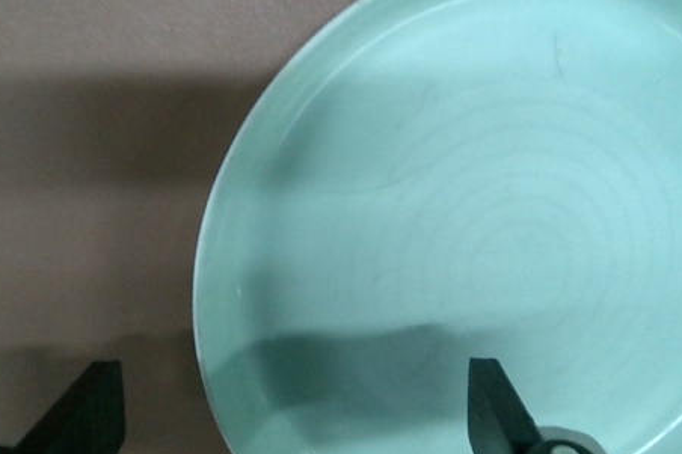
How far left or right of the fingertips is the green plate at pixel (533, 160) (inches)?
Right: 2.6 inches.
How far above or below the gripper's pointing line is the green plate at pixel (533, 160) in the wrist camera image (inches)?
Up: 2.3 inches.
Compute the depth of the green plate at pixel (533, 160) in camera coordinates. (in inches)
Approximately 6.4 inches.
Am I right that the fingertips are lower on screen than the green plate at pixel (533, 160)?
Yes.
